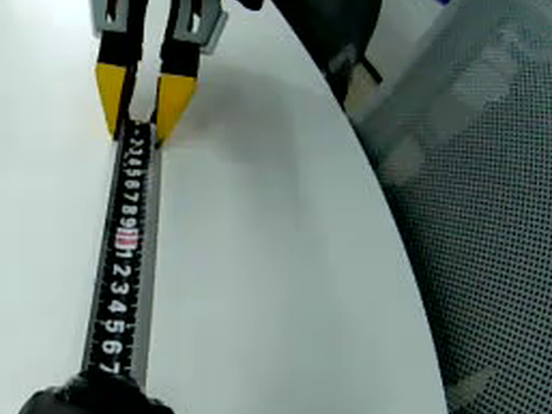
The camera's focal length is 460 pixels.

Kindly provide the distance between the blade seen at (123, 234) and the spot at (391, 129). 265 mm
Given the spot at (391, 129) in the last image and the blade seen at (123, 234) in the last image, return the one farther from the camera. the spot at (391, 129) in the last image
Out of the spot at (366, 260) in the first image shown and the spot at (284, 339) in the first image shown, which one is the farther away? the spot at (366, 260) in the first image shown
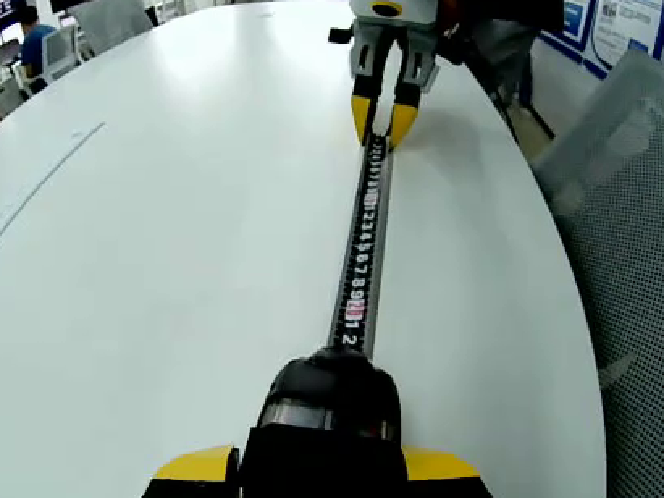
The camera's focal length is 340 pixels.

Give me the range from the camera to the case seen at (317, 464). 74 mm
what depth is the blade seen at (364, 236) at 248 mm
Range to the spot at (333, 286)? 221 mm
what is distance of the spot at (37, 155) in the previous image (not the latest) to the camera 256 mm
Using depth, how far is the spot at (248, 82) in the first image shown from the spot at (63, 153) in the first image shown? 189 mm
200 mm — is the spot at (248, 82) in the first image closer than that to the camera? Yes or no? no
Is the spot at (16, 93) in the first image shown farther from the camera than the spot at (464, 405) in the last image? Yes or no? yes
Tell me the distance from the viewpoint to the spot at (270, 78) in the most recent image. 486 mm
